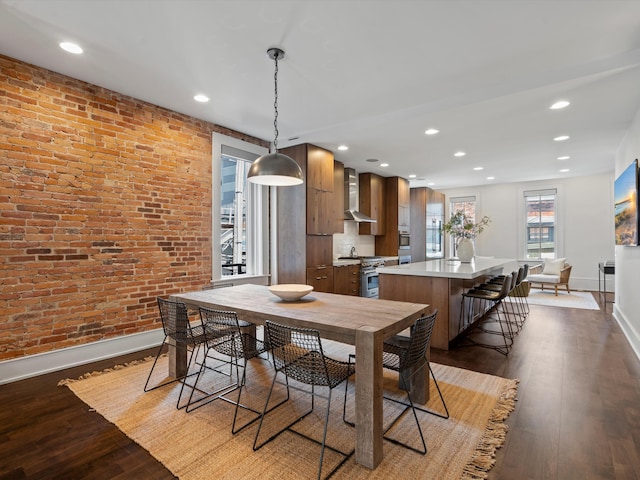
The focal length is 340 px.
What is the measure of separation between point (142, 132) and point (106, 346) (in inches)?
91.5

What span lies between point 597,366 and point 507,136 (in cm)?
315

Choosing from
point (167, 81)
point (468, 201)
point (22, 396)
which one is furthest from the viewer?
point (468, 201)

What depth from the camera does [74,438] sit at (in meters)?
2.12

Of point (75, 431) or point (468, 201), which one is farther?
point (468, 201)

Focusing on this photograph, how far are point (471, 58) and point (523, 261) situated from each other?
286 inches

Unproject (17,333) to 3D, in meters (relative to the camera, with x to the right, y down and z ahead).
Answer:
(-2.61, 0.81, 2.93)

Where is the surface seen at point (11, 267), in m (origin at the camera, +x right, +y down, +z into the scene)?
(-2.62, 0.23, 2.89)

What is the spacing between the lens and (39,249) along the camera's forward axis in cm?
304

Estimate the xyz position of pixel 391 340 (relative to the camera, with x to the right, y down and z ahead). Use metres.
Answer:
(0.60, 0.85, 2.87)

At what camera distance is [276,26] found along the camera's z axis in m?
2.46

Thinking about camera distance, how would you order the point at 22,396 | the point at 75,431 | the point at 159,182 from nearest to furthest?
the point at 75,431 → the point at 22,396 → the point at 159,182

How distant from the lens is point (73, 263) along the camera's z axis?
325cm

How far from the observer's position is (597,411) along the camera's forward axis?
2.42 m

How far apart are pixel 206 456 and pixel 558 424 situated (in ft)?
7.36

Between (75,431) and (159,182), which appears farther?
(159,182)

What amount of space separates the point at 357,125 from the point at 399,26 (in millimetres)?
2048

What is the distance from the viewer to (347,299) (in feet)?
9.16

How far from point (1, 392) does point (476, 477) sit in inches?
137

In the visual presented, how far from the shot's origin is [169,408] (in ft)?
8.15

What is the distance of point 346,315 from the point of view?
223 cm

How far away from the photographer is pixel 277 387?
283 centimetres

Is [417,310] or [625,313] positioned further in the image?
[625,313]
